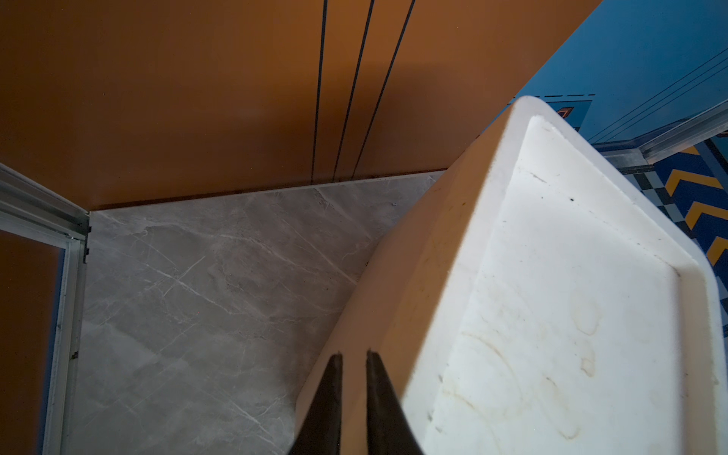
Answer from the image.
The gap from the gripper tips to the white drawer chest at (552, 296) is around 12.5 cm.
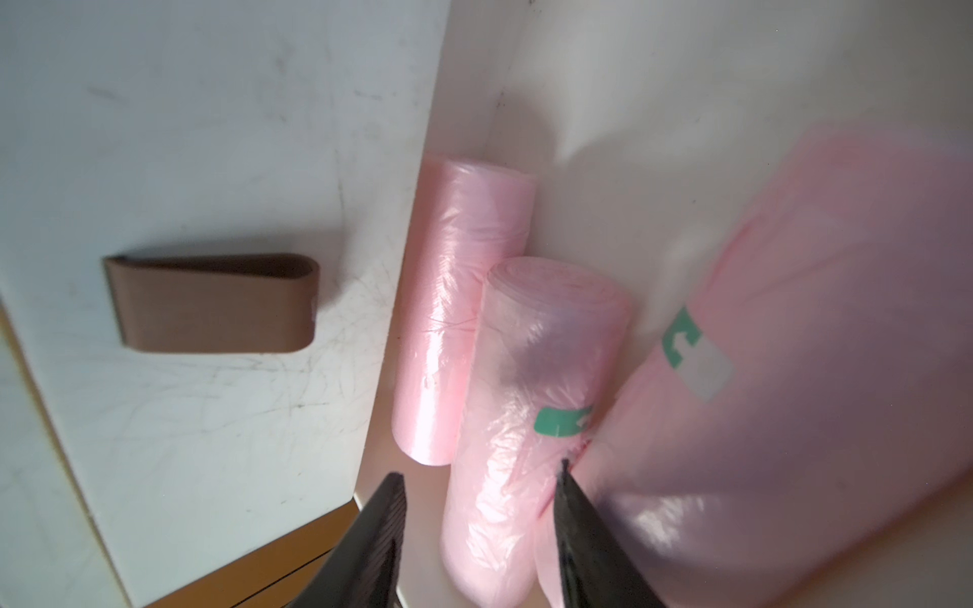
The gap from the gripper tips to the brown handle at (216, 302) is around 7.9 cm.
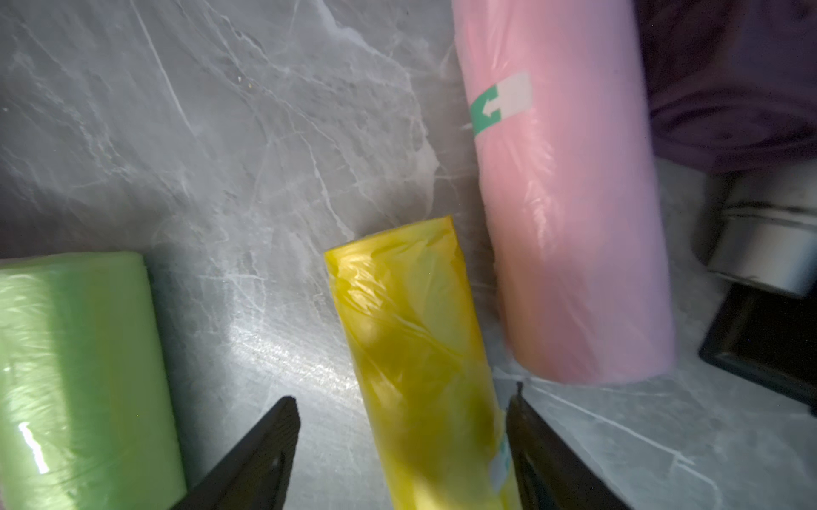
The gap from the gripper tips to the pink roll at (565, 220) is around 7.6 cm.
